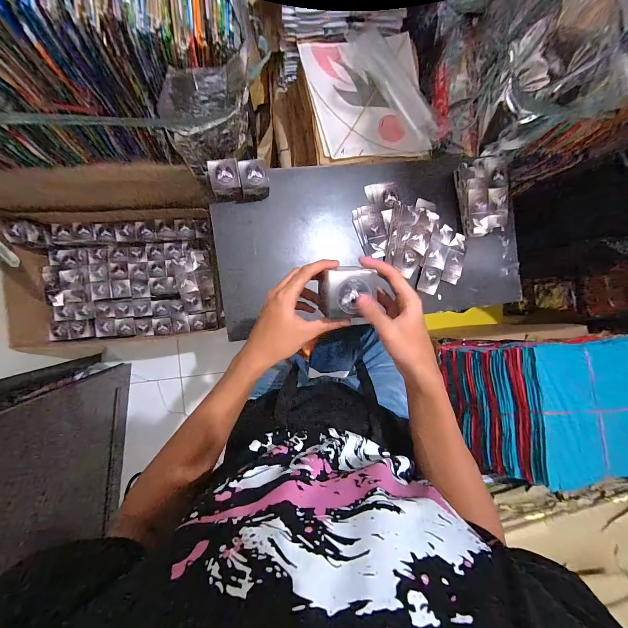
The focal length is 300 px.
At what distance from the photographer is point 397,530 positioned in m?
0.212

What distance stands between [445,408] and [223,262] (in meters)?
0.548

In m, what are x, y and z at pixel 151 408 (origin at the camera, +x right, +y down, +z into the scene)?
(-0.746, 0.436, 1.367)

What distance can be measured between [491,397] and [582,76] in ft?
2.554

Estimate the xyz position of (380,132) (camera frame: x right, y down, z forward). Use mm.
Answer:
(196, -536, 880)

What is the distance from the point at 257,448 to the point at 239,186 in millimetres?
526

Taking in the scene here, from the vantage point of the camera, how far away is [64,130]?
541mm

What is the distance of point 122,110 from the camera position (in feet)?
1.667

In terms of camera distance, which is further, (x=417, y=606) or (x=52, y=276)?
(x=52, y=276)

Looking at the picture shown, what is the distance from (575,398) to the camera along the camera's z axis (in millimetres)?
779

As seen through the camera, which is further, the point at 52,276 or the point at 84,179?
the point at 52,276

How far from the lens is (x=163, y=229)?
0.972 m

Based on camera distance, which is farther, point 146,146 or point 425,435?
point 146,146

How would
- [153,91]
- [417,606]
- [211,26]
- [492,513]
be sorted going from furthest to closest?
[153,91]
[211,26]
[492,513]
[417,606]

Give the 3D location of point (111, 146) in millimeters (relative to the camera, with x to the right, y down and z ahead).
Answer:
(-403, -334, 594)

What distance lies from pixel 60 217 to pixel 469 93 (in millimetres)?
1241

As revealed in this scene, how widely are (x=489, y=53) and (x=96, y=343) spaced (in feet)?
5.054

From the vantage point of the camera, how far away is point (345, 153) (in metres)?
0.853

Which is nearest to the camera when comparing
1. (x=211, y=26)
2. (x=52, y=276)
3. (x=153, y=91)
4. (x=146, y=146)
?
(x=211, y=26)

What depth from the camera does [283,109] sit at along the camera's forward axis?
1062 millimetres

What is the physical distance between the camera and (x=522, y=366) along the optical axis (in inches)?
31.76

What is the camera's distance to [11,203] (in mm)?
784

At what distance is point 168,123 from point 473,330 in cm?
162.4
